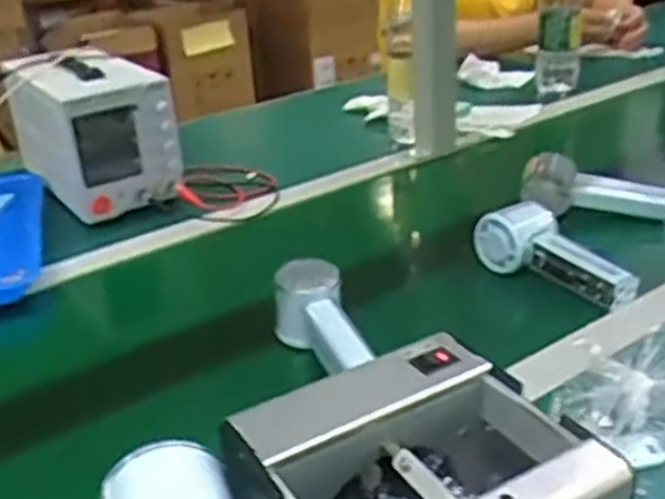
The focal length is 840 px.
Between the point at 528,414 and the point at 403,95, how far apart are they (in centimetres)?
70.1

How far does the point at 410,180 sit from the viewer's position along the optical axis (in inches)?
42.18

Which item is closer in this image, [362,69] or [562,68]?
[562,68]

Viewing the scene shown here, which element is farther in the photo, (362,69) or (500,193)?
(362,69)

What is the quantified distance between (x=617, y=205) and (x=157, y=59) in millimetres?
1904

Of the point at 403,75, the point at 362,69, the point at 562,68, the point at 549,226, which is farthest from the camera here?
the point at 362,69

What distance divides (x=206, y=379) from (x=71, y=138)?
1.143 feet

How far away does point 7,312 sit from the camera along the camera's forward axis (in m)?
0.785

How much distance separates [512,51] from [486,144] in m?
0.585

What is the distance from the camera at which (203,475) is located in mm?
340

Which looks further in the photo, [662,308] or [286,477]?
[662,308]

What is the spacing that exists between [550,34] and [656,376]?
0.704 metres

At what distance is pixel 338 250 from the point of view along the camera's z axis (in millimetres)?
1111

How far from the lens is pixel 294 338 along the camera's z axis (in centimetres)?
68.0

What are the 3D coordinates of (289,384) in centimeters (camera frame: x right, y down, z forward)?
(-3.4, 10.9, 67.4)

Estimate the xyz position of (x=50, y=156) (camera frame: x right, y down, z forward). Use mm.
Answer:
(-324, -106, 955)

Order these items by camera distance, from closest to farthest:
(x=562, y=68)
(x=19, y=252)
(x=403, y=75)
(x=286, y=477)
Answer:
(x=286, y=477) → (x=19, y=252) → (x=403, y=75) → (x=562, y=68)

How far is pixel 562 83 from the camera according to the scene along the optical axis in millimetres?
1190

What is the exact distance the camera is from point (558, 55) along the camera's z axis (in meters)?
1.193

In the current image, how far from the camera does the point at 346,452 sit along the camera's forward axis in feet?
1.187

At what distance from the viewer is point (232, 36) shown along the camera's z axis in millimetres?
2730

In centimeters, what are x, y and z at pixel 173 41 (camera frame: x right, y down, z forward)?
(-48.5, -63.4, 254.2)

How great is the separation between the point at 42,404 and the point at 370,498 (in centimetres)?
36.8
